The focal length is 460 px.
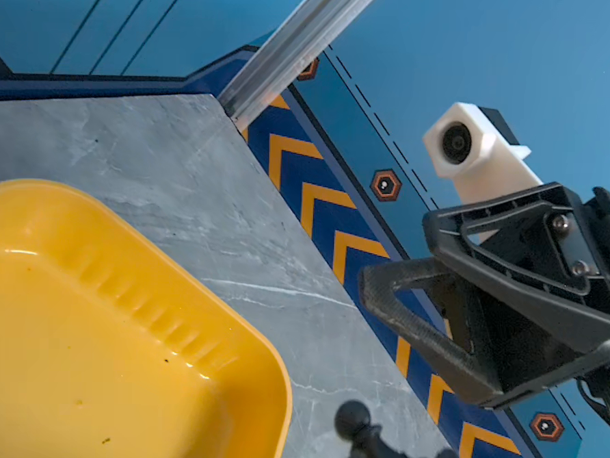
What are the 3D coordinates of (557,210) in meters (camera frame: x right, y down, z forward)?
(0.105, -0.007, 0.174)

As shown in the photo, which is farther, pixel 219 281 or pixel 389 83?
pixel 389 83

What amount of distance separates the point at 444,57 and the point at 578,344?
1.567ft

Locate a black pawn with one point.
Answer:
[358,424]

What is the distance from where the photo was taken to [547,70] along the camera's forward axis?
0.501m

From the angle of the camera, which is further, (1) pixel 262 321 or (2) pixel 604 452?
(2) pixel 604 452

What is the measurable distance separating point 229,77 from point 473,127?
498mm

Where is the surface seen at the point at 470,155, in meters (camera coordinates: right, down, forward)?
(0.089, -0.037, 0.234)

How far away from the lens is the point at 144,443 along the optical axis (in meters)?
0.364

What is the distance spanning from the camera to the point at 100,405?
0.359 m

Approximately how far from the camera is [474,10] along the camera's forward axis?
0.527 metres

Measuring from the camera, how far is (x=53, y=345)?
361mm

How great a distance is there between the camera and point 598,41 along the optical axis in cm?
46.7

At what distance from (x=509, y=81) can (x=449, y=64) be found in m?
0.079

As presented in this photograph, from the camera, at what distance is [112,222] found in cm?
36.4

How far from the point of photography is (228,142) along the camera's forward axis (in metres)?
0.618

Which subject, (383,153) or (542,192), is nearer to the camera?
(542,192)

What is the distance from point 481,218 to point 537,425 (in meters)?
0.576
